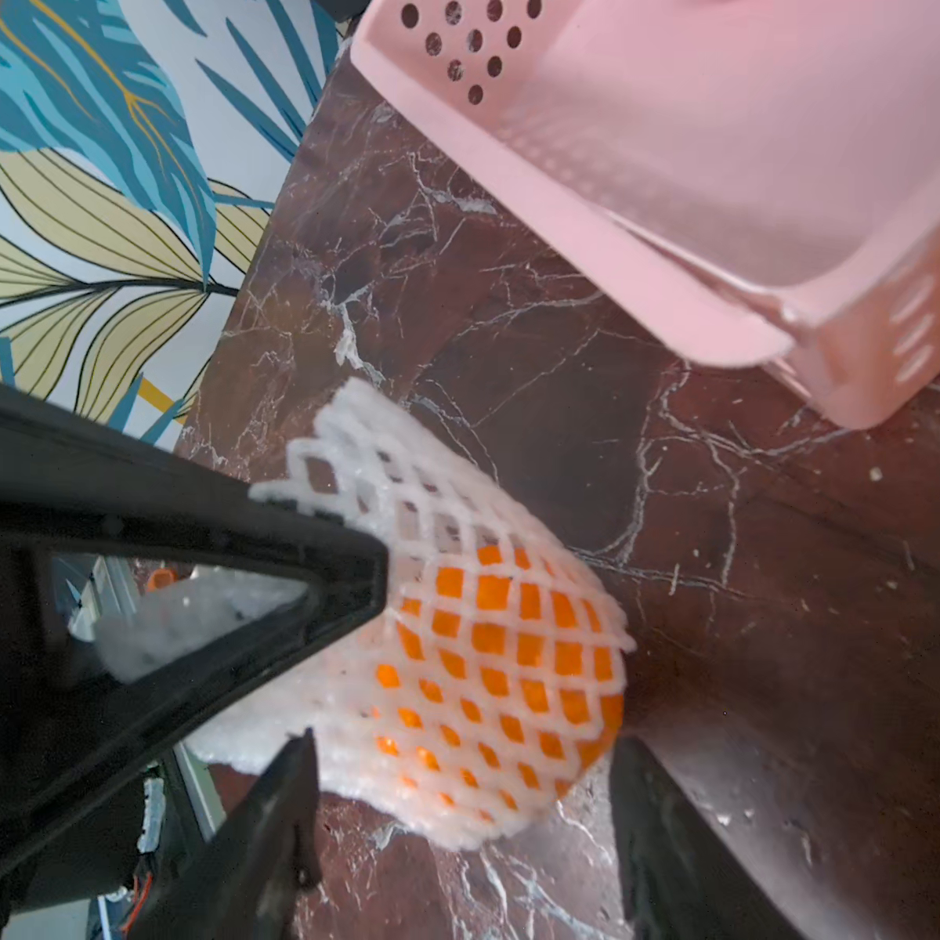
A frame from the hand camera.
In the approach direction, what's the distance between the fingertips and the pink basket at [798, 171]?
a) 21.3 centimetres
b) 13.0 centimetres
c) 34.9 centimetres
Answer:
b) 13.0 centimetres
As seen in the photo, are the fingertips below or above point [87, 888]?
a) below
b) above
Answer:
b) above
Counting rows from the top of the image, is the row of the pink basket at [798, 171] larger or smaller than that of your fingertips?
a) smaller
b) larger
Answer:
a) smaller
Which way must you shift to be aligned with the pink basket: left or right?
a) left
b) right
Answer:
b) right
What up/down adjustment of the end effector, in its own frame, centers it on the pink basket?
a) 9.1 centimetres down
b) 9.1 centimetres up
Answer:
b) 9.1 centimetres up
